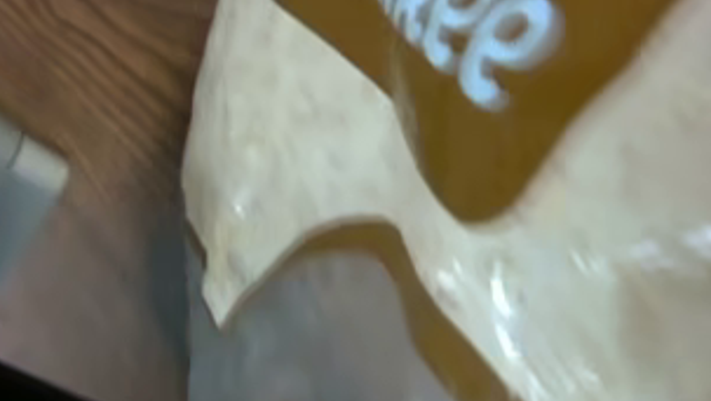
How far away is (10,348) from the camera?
339mm

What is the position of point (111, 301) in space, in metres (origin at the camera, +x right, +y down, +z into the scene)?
(-0.080, 0.033, 0.246)

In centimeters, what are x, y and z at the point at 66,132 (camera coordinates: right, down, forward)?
(-10.3, -2.4, 27.0)

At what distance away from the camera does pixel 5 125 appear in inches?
4.64

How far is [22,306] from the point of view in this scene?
322 mm

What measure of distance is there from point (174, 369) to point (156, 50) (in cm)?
9.0

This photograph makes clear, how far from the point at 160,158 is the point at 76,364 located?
0.106 metres

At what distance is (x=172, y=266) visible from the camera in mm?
212

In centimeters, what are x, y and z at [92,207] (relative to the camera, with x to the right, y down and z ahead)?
(-8.9, 0.3, 25.5)

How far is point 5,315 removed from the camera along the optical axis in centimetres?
34.2

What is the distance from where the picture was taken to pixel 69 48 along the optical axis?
0.865 ft

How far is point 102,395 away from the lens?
0.845ft

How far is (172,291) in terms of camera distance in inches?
8.38

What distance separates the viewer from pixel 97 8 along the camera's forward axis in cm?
24.2
